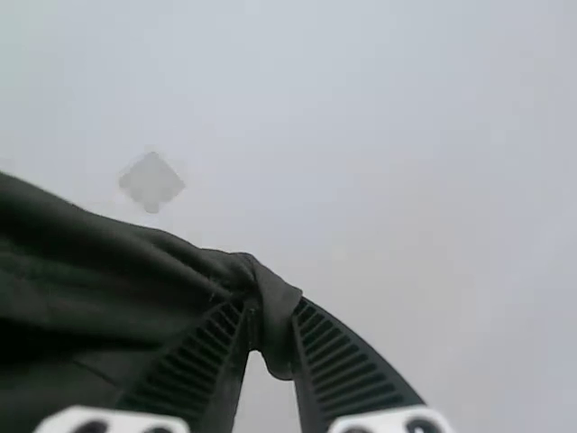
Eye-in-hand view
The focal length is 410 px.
### I need to know: is the pale wall located at (406, 135) over 90 centimetres from the camera? Yes or no?
No.

### distance pixel (433, 245) and the pale wall located at (406, 135)
In cm, please. Reply in plain English.
The estimated distance from the pale wall located at (406, 135) to pixel (433, 245) is 14.3 centimetres.

### Find the depth of pixel (532, 301). In cm, please. Reply in plain English.
Along the camera's viewing axis, pixel (532, 301) is 53.7 centimetres out.

### What's the spatial distance between pixel (97, 167) and pixel (364, 237), in cm? Reply in plain English.
The distance from pixel (97, 167) to pixel (364, 237) is 32.7 centimetres.

### checking depth order, pixel (490, 391) or pixel (97, 167) nearer the camera? Reply in plain English.
Pixel (490, 391) and pixel (97, 167) differ in depth, and the closer of them is pixel (97, 167).

### If I'm looking through this camera, how far away is pixel (513, 246), in cm? Reply in plain English.
The distance from the camera to pixel (513, 246) is 52.7 centimetres.

### Can you tell if pixel (364, 237) is more than 100 centimetres away from the camera? Yes or no?
No.

### What's the camera depth reading for pixel (379, 57), in cm? Reply in plain English.
Pixel (379, 57) sits 49.2 centimetres from the camera.

